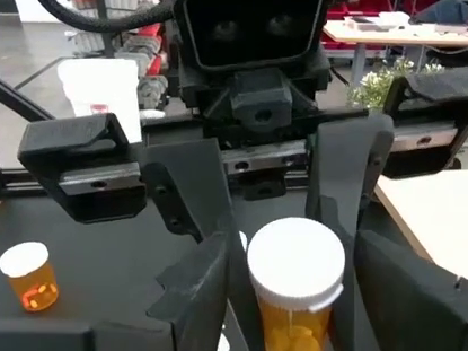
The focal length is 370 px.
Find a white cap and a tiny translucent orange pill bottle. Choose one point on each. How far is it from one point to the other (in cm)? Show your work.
White cap: at (296, 253), depth: about 10.0 cm
Tiny translucent orange pill bottle: at (25, 266), depth: about 38.0 cm
Gap in the image plane: about 26.3 cm
Depth gap = 38.0 - 10.0 = 28.0 cm
Straight-line distance = sqrt(gap in the image plane^2 + depth gap^2) = sqrt(26.3^2 + 28.0^2) = 38.4 cm
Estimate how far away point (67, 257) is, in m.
0.47
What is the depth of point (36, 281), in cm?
39.0
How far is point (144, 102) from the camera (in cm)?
265.1
